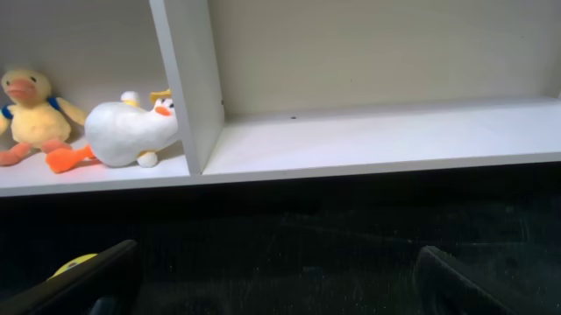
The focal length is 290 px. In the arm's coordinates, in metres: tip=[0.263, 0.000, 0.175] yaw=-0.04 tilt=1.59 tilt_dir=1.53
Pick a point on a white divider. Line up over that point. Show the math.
White divider: pixel (181, 17)
Where the gripper would land: below the image
Gap right in the image ≈ -0.096 m
Gap up in the image ≈ 0.243 m
Image right, in the arm's axes = (cos(yaw), sin(yaw)) = (cos(-0.04), sin(-0.04)) = (0.999, -0.040)
Image up, in the arm's axes = (-sin(yaw), cos(yaw)) = (0.040, 0.999)
Move = gap right × image right + gap up × image up = -0.096 × (0.999, -0.040) + 0.243 × (0.040, 0.999) = (-0.086, 0.247) m
New position = tip + move = (0.263, 0.000) + (-0.086, 0.247) = (0.177, 0.247) m
Distance to move = √((-0.086)² + 0.247²) = 0.262 m
Lined up before the move (within 0.02 m)? 0.262 ≥ 0.02, so no
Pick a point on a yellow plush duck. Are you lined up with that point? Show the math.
Yellow plush duck: pixel (33, 114)
Where the gripper would land: below the image
Gap right in the image ≈ -0.337 m
Gap up in the image ≈ 0.285 m
Image right, in the arm's axes = (cos(yaw), sin(yaw)) = (cos(-0.04), sin(-0.04)) = (0.999, -0.040)
Image up, in the arm's axes = (-sin(yaw), cos(yaw)) = (0.040, 0.999)
Move = gap right × image right + gap up × image up = -0.337 × (0.999, -0.040) + 0.285 × (0.040, 0.999) = (-0.325, 0.298) m
New position = tip + move = (0.263, 0.000) + (-0.325, 0.298) = (-0.062, 0.298) m
Distance to move = √((-0.325)² + 0.298²) = 0.441 m
Lined up (within 0.02 m)? 0.441 ≥ 0.02, so no
